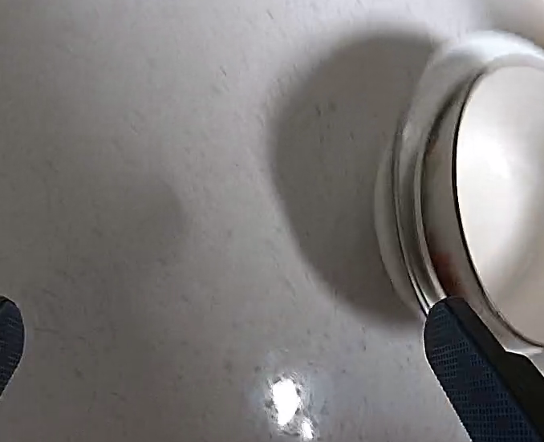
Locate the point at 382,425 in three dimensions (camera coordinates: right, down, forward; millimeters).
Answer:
(49, 91, 203)

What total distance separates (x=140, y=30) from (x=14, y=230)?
0.094 meters

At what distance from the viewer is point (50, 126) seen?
6.65 inches

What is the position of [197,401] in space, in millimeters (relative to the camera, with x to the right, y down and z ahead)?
(-27, 69, 178)

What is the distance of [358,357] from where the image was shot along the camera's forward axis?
202mm

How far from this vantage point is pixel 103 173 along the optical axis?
175 mm

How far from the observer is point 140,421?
170mm

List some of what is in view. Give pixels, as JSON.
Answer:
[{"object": "wider white bowl", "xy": [407, 160]}]

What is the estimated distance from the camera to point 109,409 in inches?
6.55

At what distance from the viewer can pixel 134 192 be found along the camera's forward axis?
17.8 centimetres

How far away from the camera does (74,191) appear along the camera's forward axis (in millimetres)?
170

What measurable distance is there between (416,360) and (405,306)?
2.6 centimetres

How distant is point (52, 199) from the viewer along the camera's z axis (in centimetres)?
16.7

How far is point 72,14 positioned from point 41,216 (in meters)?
0.084
